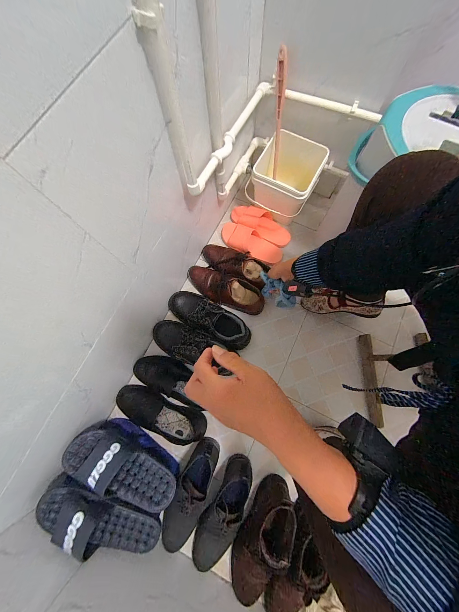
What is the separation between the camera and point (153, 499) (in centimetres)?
51.9

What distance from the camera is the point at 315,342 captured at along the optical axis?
75.8cm

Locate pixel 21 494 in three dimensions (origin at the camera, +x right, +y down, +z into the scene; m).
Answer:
(-0.460, 0.418, 0.487)

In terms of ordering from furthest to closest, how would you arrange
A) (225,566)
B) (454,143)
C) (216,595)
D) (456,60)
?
(225,566)
(216,595)
(456,60)
(454,143)

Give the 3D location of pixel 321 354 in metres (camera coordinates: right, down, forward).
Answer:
(0.311, 0.163, 0.742)

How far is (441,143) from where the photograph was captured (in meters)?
0.433

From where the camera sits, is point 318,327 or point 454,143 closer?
point 454,143

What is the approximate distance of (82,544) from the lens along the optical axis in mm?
474

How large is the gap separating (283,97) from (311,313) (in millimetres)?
643

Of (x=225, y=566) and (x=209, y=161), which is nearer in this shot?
(x=209, y=161)

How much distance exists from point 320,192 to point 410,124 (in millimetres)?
414

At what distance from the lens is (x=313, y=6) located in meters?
0.534

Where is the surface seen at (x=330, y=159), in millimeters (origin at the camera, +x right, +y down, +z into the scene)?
(334, -483, 723)

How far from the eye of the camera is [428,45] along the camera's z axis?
0.461 meters

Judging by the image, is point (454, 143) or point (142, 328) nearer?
point (454, 143)

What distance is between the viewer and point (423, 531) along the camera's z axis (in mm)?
223

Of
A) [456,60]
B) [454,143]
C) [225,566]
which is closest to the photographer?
[454,143]

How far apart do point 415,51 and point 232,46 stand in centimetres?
43.4

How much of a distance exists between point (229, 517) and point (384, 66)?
45.08 inches

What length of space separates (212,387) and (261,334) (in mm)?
530

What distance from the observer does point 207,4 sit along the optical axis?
1.139 feet

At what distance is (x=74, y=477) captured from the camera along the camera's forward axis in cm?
50.2

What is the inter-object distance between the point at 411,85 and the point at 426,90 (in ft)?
0.413
